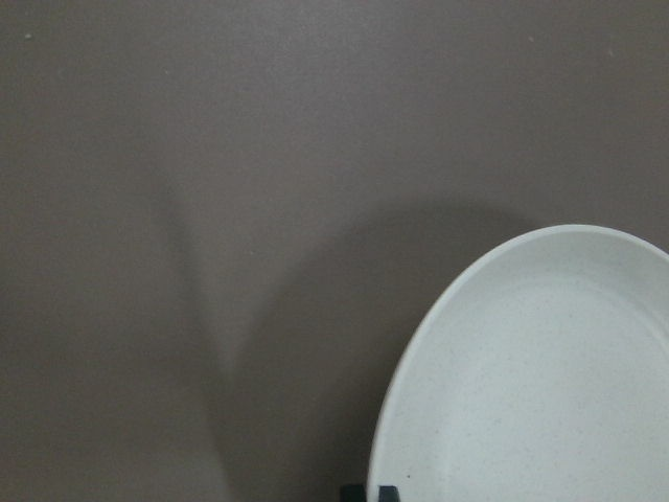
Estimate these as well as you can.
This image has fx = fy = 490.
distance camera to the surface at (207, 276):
7.5 inches
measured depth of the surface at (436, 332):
7.2 inches
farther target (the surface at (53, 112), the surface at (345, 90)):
The surface at (345, 90)
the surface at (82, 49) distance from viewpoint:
7.2 inches
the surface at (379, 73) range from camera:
8.6 inches
